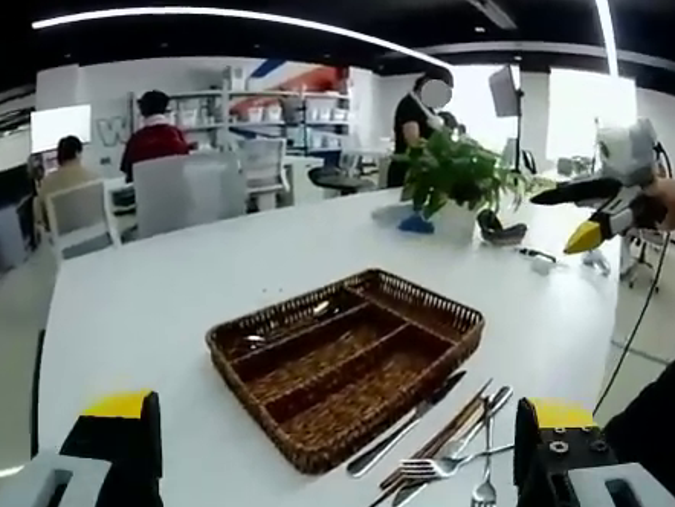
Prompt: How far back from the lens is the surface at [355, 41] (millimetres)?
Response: 5029 mm.

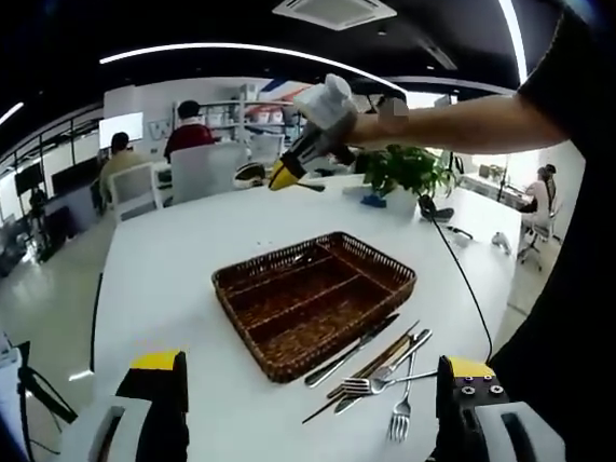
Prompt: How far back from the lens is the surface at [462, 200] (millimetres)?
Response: 1257 mm.

